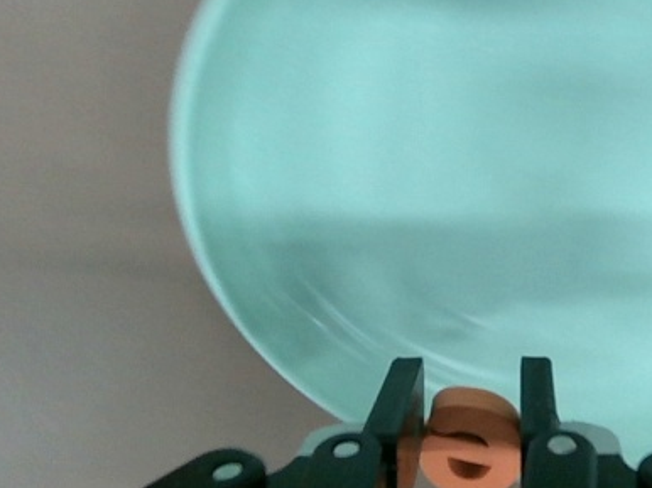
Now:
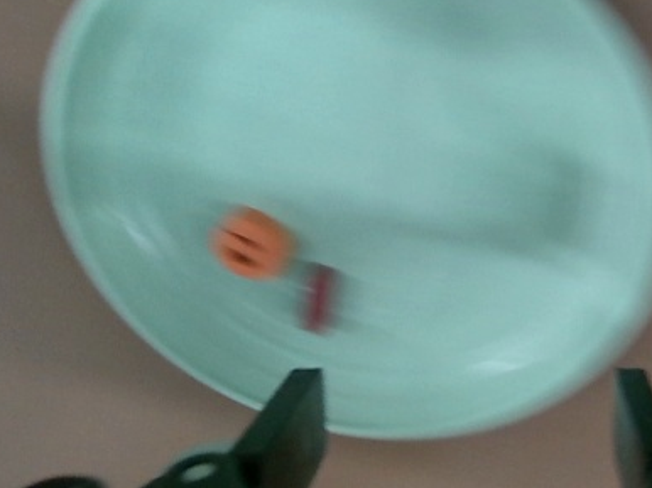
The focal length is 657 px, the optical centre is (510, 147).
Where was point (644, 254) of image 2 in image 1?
out of view
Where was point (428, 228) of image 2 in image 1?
[628, 227]
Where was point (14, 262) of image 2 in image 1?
[188, 371]
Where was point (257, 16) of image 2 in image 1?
[378, 30]
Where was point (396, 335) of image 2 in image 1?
[615, 358]
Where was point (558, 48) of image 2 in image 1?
out of view
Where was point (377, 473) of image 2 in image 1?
out of view
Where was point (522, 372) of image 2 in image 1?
out of view
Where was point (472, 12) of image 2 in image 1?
out of view
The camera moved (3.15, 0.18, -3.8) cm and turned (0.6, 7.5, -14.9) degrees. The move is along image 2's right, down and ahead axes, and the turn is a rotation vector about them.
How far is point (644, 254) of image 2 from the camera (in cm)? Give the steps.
In image 1: out of view, so can't triangulate
Estimated depth ≈ 21.7 cm
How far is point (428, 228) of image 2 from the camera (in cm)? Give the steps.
In image 1: (628, 227)
Lens distortion: small
Without the rotation = (628, 227) rotated by (-0.6, -7.5, 14.9) degrees = (517, 249)
Shift in x = 517 - 428 = 89 px
Pixels from centre = 517 - 510 = 7 px
Depth = (focal length × move right - pixels from centre × move ahead) / shift = (657 × 3.15 - 7 × (-3.8)) / 89 = (2069.55 - (-26.6)) / 89 = 2096.15 / 89 = 23.6 cm
